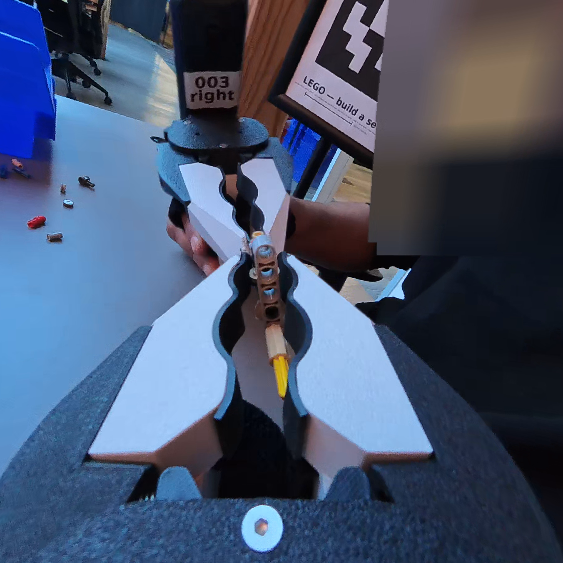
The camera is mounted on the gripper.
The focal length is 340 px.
From where the camera sits, does the spot at [209, 193] lie nearer than the spot at [197, 549]? Answer yes or no.
No
Distance of the spot at [317, 80] relative to the spot at [209, 193], in centimetres? Tell me briefly.
~50.2 centimeters
Does the spot at [63, 219] appear deeper in the image than the spot at [317, 80]? Answer yes or no.
No
Find the distance between the spot at [176, 203] and the camera. Report lengths in centimetres. Tell me briefly.
Looks like 23.5 centimeters.
Depth to the spot at [344, 534], please. Report lengths in centimetres. Tell me briefly.
4.8 centimeters, roughly.
camera to the spot at [255, 258] distance pls
Report lengths in centimetres. Tell me briefly.
Roughly 13.0 centimeters from the viewpoint.
From the spot at [63, 219], how far is the spot at [344, 534], in centimetres? Tell me briefly.
The distance is about 31.0 centimeters.
